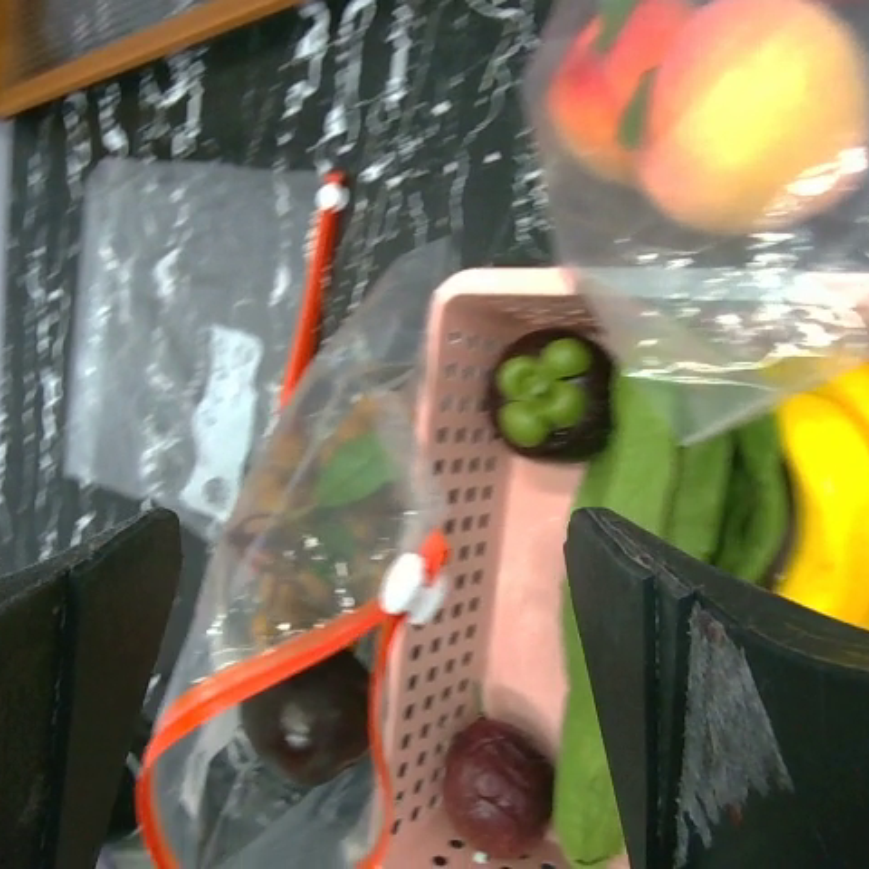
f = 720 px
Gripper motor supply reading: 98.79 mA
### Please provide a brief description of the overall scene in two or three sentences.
A pink perforated basket holding green, yellow and dark purple produce rests on a black surface with white streaks. Clear plastic bags lie around it, one containing peach-like fruits and another with a bright orange-red closure strip. Two dark gripper fingers extend into the view from the left and right edges.

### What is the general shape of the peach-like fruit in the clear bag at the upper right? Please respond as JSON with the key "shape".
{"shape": "round"}

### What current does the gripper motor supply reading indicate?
The gripper motor supply reading indicates a current of 98.79 mA.

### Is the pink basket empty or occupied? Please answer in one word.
Occupied

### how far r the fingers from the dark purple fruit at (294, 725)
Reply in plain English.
Distance from the fingertips to the dark purple fruit at (294, 725): 20 centimeters.

